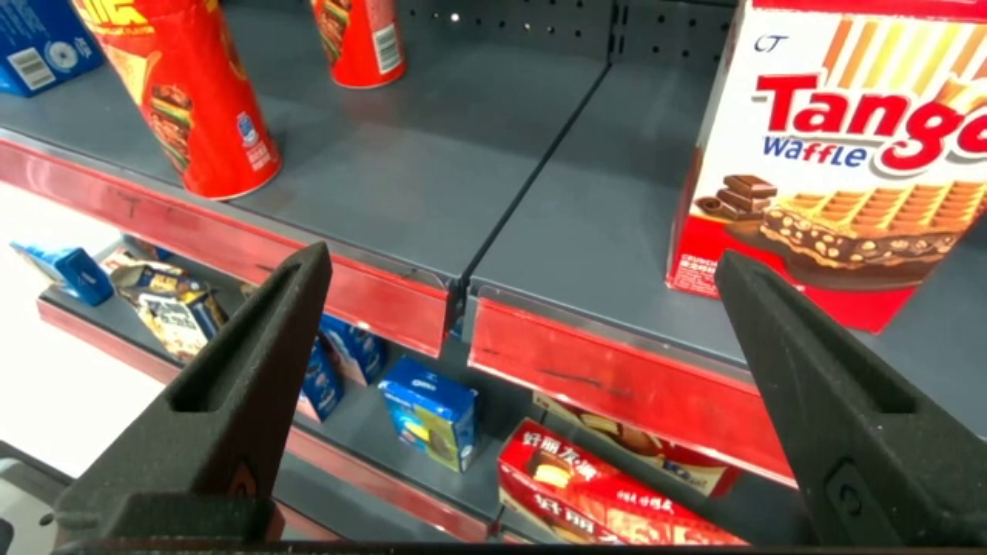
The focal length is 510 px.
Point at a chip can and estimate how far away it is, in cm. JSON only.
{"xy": [185, 93], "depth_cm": 29.6}
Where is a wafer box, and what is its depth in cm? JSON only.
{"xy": [833, 154], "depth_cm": 19.3}
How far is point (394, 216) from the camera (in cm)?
32.4
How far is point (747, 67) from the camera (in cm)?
18.4
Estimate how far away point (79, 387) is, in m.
0.917
